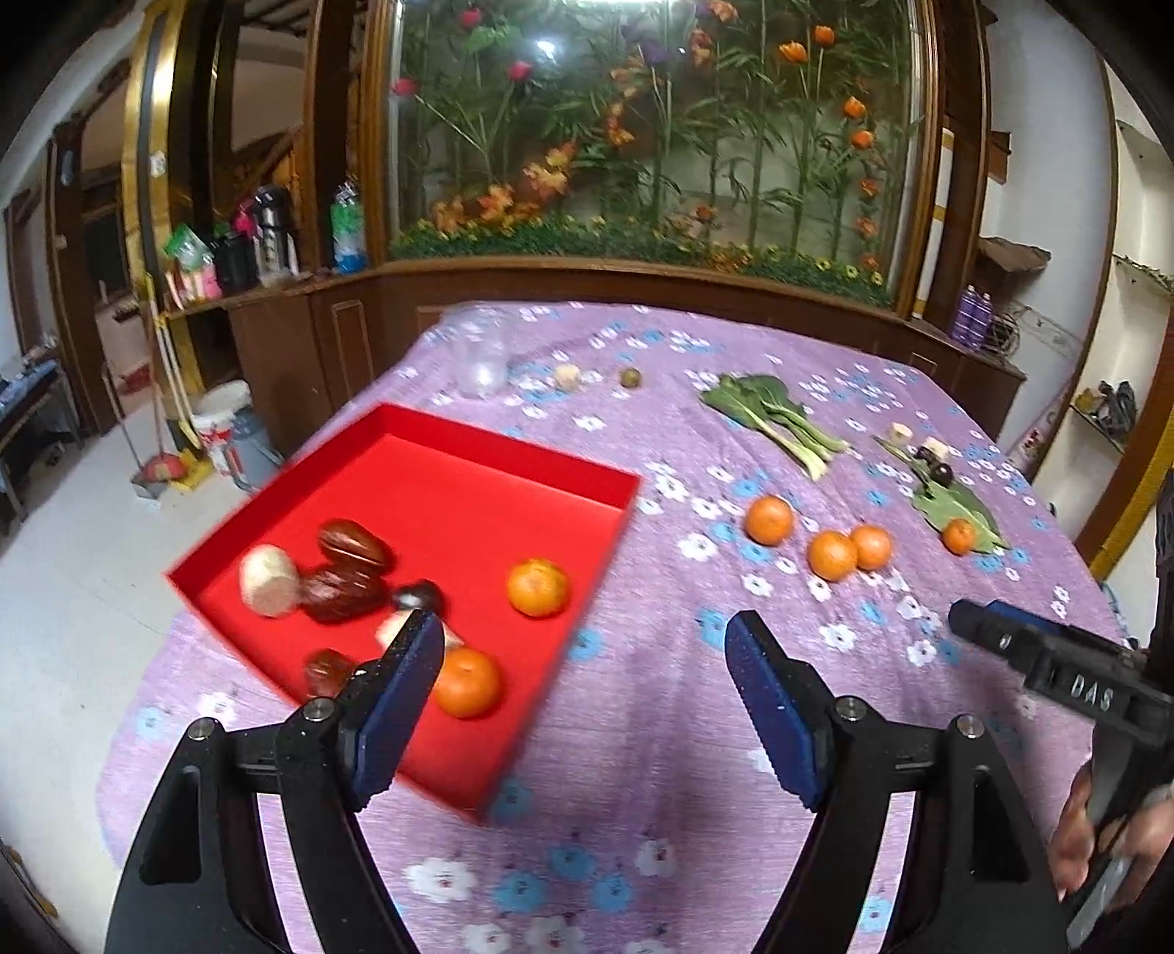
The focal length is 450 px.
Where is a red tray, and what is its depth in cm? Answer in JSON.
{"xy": [462, 501], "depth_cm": 31.9}
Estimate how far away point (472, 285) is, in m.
1.276
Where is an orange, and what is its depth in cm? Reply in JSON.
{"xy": [536, 588], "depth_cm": 23.4}
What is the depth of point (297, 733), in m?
0.063
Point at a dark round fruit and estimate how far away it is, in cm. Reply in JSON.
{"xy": [422, 594], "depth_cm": 22.8}
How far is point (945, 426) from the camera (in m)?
0.500
